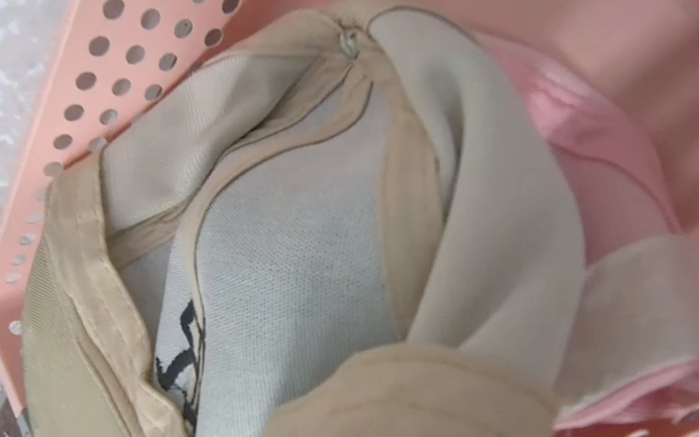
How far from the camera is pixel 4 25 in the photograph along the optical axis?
23.1 cm

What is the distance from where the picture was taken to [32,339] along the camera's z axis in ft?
0.591

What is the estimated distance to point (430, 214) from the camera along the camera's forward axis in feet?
0.406

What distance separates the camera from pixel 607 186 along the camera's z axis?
0.486ft

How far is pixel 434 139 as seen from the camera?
128 millimetres

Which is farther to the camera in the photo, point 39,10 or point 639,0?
point 39,10

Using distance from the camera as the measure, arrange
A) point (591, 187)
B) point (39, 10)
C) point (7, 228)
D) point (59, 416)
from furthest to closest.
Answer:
point (39, 10) → point (7, 228) → point (59, 416) → point (591, 187)

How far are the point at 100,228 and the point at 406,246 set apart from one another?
10.7 cm

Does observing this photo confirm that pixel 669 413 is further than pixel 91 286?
No

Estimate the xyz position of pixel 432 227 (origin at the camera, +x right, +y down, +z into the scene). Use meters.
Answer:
(0.018, 0.003, 0.123)

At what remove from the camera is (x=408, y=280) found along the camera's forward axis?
0.120 meters

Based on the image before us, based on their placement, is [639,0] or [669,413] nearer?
[669,413]

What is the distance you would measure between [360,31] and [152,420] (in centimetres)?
12.4

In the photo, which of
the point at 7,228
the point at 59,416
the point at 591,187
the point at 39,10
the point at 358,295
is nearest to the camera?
the point at 358,295

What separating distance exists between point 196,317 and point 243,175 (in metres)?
0.040

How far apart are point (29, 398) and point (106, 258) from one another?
0.266ft

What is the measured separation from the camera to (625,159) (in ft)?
0.498

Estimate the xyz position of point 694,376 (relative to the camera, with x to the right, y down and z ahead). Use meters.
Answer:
(0.076, 0.034, 0.127)

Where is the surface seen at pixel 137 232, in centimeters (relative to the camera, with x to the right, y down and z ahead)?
(-7.4, 0.5, 16.7)

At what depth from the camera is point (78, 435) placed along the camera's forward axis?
0.576ft

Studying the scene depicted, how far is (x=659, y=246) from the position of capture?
13.0 cm

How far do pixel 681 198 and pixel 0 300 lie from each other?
28.4 centimetres

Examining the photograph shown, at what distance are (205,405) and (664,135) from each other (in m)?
0.140
